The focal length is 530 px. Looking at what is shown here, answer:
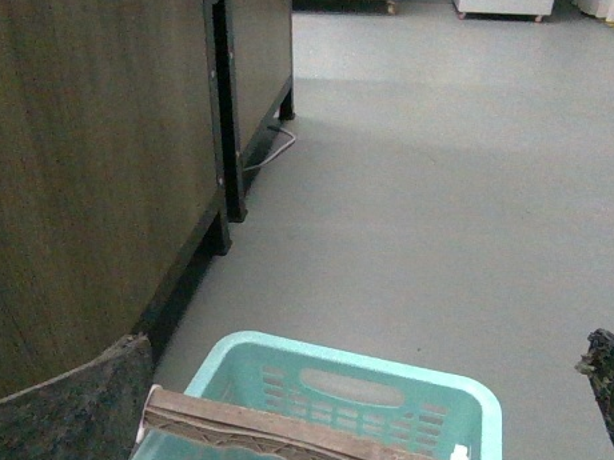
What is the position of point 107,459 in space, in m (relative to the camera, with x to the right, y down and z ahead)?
(-0.031, 0.036, 0.083)

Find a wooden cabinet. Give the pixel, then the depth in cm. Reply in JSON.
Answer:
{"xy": [43, 136], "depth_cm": 44.4}

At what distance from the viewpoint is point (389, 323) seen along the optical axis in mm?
822

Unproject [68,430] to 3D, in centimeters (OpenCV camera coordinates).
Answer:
(-3.3, 2.8, 7.4)

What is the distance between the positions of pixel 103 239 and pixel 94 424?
512 mm

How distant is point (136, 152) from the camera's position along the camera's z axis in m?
0.632

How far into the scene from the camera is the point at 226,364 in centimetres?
54.3

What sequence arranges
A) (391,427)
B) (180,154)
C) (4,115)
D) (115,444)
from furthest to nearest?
(180,154)
(391,427)
(4,115)
(115,444)

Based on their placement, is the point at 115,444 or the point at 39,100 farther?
the point at 39,100

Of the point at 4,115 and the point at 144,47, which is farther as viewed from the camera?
the point at 144,47

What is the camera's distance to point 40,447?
0.228 ft

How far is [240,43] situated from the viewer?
1.011m

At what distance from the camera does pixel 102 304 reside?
0.553m

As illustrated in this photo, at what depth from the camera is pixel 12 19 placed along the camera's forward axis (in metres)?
0.395

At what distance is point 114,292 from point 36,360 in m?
0.144

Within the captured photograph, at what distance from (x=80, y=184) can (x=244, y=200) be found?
0.638m

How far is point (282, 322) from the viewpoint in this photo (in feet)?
2.718
